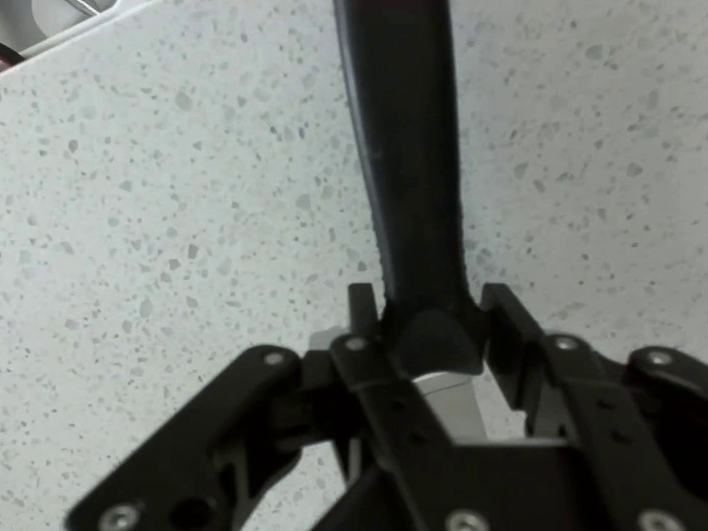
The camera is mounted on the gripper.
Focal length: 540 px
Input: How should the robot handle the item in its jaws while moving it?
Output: It should keep a firm, steady grip on the handle and move slowly so the item doesn't twist or slip.
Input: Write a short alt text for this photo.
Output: A black robotic gripper holds a utensil by its dark handle above a pale speckled countertop.
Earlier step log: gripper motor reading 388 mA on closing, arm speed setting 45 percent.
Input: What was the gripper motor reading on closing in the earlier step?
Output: The gripper motor reading on closing was 388 mA.
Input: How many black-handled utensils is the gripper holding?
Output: The gripper is holding one black-handled utensil.
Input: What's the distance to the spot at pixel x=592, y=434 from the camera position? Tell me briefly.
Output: I'd estimate 3.6 inches.
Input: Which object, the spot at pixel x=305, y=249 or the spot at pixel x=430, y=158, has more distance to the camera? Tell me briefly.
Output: The spot at pixel x=305, y=249 is the more distant one.
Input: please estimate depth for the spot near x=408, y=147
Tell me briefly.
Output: The camera is 5.3 inches from the spot near x=408, y=147.
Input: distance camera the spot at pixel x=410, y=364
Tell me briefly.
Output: 6.2 inches.
